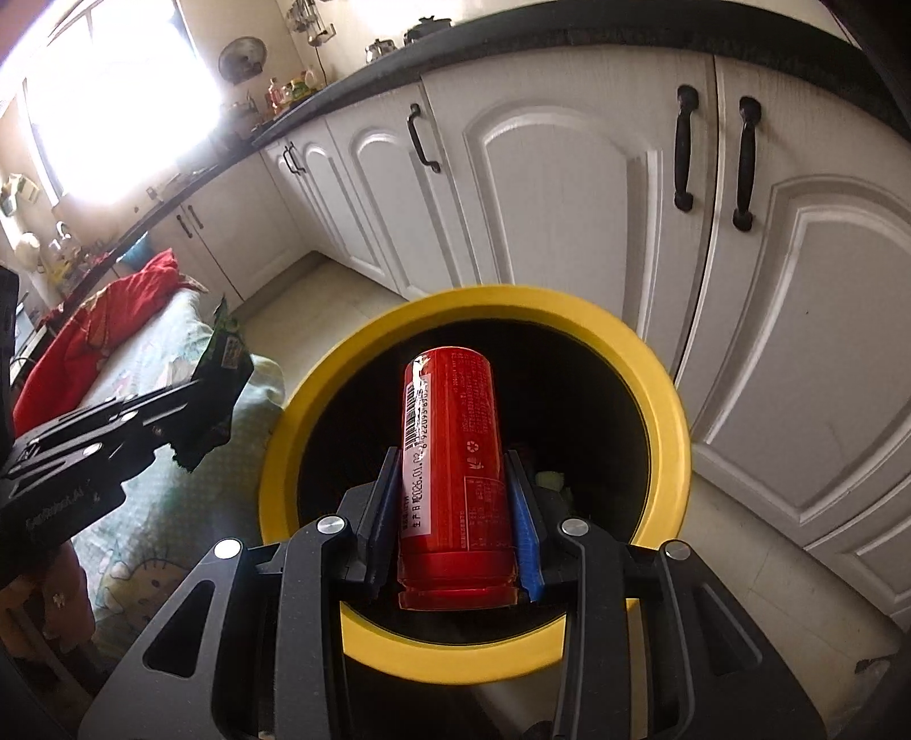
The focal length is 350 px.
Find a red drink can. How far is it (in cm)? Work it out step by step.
Location: (452, 455)
Edge pixels: (401, 481), (504, 476)
Span in the image = √((504 - 401)² + (481 - 476)²) = 103 px
Physical span ≈ 3.2 cm
Distance = focal length × physical span / span in the image = 350 × 3.2 / 103 = 10.9 cm
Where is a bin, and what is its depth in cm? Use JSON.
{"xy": [666, 410], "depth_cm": 16.8}
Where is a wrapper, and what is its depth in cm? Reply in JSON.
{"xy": [226, 341], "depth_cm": 12.7}
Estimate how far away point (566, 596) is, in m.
0.065
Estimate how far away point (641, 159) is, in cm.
26.0
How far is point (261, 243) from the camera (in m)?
1.379
